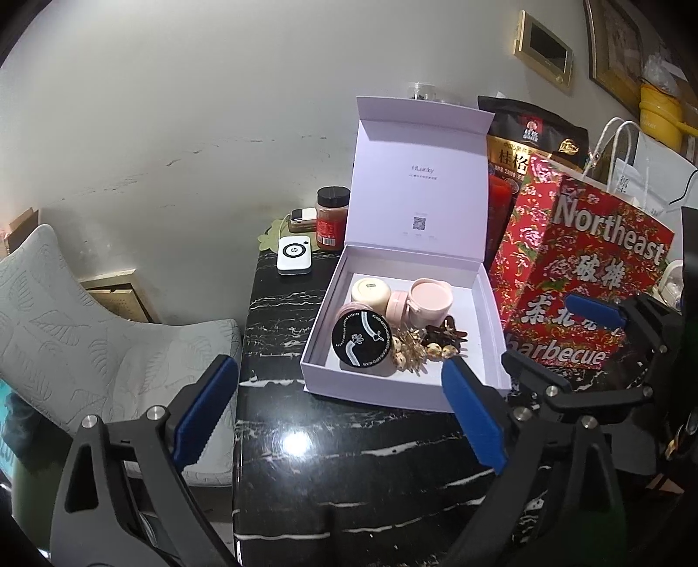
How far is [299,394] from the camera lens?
0.939 feet

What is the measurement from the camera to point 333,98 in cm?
44.8

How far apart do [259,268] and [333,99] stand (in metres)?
0.365

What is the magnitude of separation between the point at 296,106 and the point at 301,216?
0.237m

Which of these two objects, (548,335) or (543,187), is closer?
(543,187)

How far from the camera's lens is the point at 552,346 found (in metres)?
0.271

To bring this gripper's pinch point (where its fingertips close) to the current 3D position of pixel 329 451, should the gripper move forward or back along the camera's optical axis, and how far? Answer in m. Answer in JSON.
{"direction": "forward", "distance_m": 0.104}

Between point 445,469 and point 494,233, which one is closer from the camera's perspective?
point 445,469

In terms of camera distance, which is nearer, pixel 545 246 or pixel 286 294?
pixel 545 246

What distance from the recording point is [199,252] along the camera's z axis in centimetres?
62.6

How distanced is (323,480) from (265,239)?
1.492ft

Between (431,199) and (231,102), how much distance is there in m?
0.430

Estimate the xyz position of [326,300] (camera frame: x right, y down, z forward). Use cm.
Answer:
(-1.8, 2.5, 33.0)

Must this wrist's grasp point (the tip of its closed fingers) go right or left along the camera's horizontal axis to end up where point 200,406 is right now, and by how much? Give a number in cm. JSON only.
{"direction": "left", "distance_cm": 4.8}

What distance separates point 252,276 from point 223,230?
15.3 centimetres

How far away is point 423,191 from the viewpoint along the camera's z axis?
15.27 inches

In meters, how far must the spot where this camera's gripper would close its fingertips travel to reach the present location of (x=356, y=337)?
0.161

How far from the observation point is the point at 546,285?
0.238 metres

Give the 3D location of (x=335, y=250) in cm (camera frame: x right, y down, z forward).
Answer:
(-0.9, -5.5, 49.4)

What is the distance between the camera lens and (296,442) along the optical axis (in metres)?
0.241

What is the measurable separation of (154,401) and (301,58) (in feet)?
2.781

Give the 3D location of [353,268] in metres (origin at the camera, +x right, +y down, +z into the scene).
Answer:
(0.021, -0.019, 0.441)

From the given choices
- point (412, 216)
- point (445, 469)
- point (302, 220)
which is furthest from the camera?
point (302, 220)

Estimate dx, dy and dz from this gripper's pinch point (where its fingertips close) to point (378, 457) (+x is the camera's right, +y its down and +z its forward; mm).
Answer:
(38, 145, 96)

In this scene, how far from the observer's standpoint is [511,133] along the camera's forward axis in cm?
37.5

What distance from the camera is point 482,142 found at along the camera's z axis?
363 millimetres

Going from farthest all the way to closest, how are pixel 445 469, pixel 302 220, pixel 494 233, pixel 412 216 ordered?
pixel 302 220
pixel 494 233
pixel 412 216
pixel 445 469
